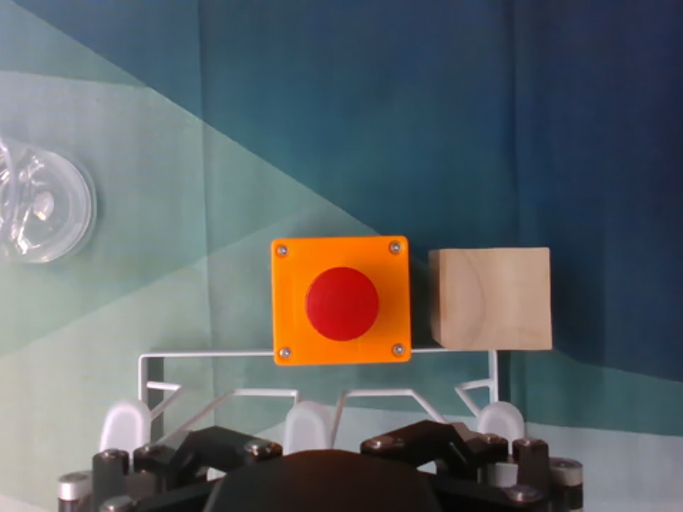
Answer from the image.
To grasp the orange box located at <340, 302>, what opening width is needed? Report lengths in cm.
7.6 cm
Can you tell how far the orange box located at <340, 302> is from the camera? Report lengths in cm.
34.2 cm
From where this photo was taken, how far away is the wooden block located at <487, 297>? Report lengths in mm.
374 mm
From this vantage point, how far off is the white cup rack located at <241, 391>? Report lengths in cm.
42.4 cm
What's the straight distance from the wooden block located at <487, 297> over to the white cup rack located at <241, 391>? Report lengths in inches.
6.8 in
